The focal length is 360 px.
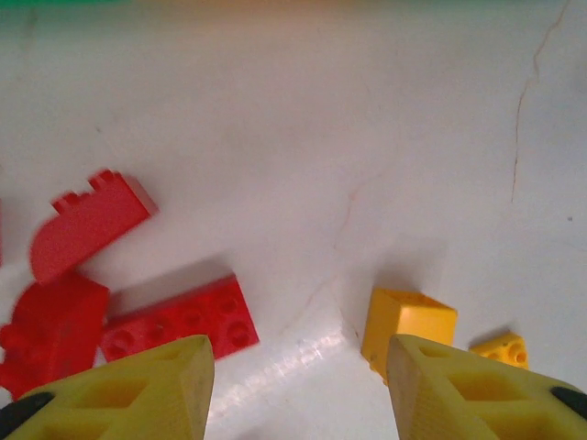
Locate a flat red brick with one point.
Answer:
[179, 316]

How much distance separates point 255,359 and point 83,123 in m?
0.140

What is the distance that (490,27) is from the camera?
0.667ft

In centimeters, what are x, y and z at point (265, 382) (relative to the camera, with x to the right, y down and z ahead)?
(-1.5, 8.6, 18.8)

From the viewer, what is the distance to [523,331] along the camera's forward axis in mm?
224

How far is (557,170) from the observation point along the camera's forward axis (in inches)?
8.71

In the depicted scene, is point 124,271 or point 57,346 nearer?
point 57,346

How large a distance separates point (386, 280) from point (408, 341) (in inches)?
4.64

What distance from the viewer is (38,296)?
145 millimetres

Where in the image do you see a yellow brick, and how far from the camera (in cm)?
(408, 321), 16.9 cm

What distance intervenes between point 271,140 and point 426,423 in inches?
5.56

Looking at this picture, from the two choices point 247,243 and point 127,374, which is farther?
point 247,243

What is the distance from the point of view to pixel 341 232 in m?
0.192

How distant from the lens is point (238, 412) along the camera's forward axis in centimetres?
18.6

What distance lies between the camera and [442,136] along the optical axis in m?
0.201

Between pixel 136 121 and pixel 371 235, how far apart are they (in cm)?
13.0

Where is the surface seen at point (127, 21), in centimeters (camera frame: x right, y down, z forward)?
(-7.5, -8.9, 16.1)

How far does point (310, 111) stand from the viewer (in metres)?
0.183
